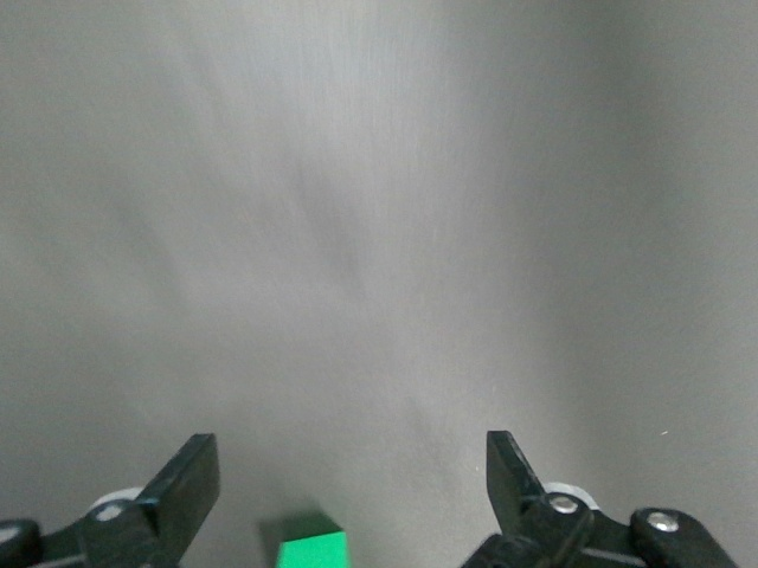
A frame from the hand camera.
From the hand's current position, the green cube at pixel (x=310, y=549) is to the left.
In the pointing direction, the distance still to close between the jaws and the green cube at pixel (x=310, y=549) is 79 mm.
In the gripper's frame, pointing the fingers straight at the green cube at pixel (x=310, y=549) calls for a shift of 29 mm to the left and 89 mm down.
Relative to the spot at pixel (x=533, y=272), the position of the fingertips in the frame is lower.
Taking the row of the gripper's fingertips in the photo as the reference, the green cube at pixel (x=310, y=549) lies below it.
